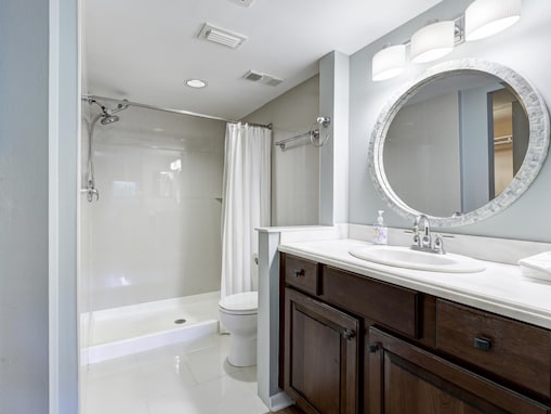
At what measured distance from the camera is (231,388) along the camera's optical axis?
5.55 feet

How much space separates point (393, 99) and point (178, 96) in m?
1.89

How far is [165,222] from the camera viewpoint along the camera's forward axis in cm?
293

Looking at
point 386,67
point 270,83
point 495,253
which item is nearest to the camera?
point 495,253

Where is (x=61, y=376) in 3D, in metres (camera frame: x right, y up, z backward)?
(-0.71, -0.56, -0.85)

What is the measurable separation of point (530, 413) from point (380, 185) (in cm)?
117

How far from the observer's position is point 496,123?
1234 mm

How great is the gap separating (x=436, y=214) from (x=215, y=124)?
2547mm

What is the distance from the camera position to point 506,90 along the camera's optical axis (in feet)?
3.95

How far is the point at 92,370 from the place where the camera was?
1.87 meters

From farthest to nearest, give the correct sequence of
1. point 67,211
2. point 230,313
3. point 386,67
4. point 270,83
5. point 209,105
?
point 209,105 > point 270,83 > point 230,313 > point 386,67 > point 67,211

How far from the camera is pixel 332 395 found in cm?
122

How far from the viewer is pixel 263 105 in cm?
281

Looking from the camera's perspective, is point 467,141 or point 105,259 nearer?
point 467,141

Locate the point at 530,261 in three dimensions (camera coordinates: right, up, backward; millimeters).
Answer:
(822, -177, -925)

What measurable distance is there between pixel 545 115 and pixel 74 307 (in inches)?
73.1

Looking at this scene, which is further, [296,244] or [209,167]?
[209,167]

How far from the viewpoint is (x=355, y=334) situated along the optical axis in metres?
1.11

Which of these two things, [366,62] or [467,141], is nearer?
[467,141]

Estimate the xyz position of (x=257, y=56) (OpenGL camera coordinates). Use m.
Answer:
(-0.13, 1.03, -1.85)

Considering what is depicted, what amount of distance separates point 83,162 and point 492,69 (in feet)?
7.60

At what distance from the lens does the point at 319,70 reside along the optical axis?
6.48 feet

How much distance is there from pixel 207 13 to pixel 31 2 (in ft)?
3.20
